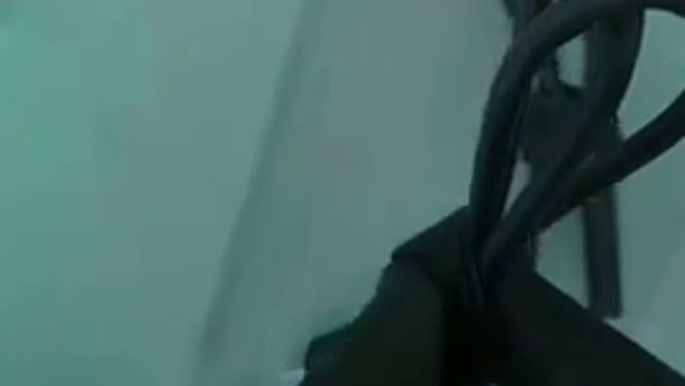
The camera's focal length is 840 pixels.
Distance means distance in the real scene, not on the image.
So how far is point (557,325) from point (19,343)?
160 mm
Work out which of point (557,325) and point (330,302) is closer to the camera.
point (557,325)
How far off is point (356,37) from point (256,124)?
30 mm
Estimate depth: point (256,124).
188 mm
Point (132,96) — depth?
190 mm
